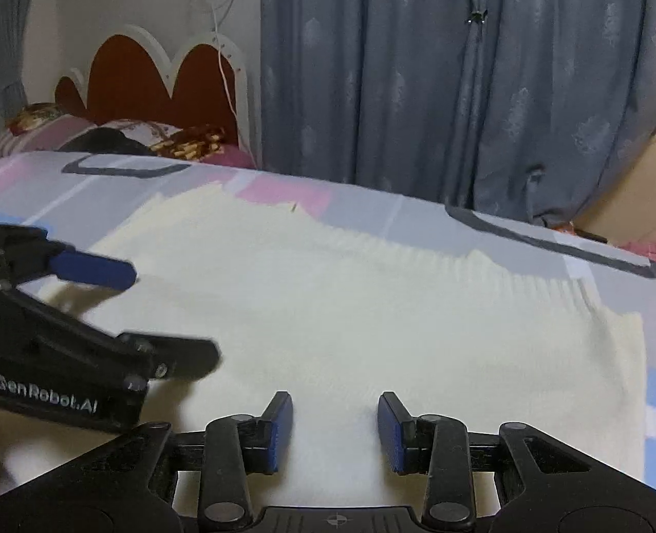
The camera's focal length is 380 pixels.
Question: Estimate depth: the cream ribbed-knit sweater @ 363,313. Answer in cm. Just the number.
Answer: 22.1

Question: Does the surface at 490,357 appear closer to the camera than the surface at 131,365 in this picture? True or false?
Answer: false

